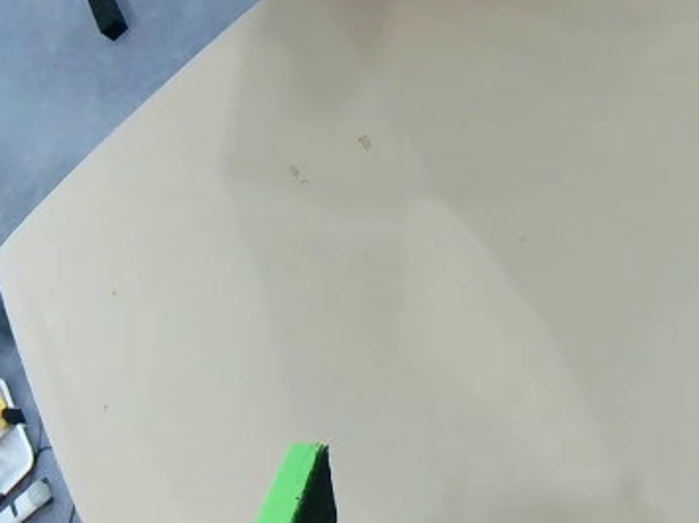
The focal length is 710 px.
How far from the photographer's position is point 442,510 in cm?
42.0

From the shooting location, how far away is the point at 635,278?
40.2 cm

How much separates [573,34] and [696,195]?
0.468 feet

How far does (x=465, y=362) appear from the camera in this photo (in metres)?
0.44

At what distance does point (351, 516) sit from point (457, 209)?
21.3cm

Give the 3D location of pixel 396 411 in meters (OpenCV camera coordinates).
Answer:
(0.029, 0.096, 0.447)

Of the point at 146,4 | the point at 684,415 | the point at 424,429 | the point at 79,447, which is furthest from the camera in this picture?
the point at 146,4

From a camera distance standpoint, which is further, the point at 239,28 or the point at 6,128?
the point at 6,128

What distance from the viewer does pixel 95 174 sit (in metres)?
0.62

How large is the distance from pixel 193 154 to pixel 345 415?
25.2 centimetres

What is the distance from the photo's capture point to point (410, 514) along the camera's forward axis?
428 millimetres

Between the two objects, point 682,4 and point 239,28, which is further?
point 239,28

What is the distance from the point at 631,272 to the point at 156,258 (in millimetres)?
361

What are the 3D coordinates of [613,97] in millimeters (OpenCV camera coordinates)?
(171, -107, 433)

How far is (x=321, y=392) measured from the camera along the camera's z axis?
473mm

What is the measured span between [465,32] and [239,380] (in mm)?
299

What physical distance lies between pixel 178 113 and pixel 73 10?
6.080ft

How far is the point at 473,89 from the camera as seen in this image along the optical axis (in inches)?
18.80

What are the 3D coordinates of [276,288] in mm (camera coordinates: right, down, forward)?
(-52, 19, 508)

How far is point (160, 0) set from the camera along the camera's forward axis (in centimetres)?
194.6

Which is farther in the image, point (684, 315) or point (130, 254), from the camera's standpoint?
point (130, 254)

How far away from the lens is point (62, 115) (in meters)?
2.01

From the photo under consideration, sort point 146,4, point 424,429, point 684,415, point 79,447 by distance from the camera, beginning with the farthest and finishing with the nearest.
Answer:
point 146,4 > point 79,447 > point 424,429 > point 684,415
